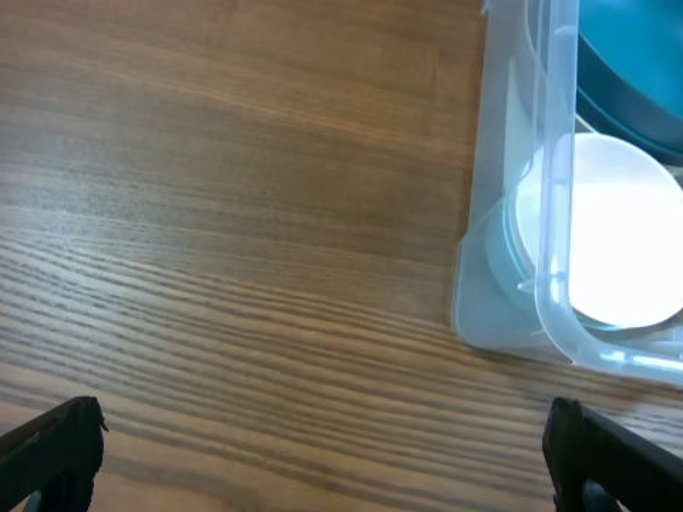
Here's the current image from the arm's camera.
Query: What depth would a depth sensor at the camera report for point (165, 418)? Reply in plain English.
Result: The camera is separated from point (165, 418) by 268mm.
Query: Of the two, point (167, 53) and point (32, 256), which one is farther back? Reply in plain English.
Result: Comparing point (167, 53) with point (32, 256), the object at greater depth is point (167, 53).
Query: For this image, determine the depth of point (606, 103). Reply in plain English.
Result: The camera sees point (606, 103) at a depth of 285mm.
Query: depth from camera for point (43, 158)
Reply in plain English.
Result: By my estimate, point (43, 158) is 293mm from the camera.
Query: how far away is point (29, 44) from the camera in this shot
Reply in plain English.
Result: From where the picture was taken, point (29, 44) is about 312mm away.
Query: Estimate how far from the lens point (541, 418) is. Reply in plain English.
Result: The camera sees point (541, 418) at a depth of 308mm.
Query: how far between point (606, 103) and point (541, 418)
Reply in plain English.
Result: Measured in 3D, the distance from point (606, 103) to point (541, 418) is 205mm.
Query: how far between point (32, 256) and point (43, 158)
Reply in plain English.
Result: The straight-line distance between point (32, 256) and point (43, 158) is 66mm.
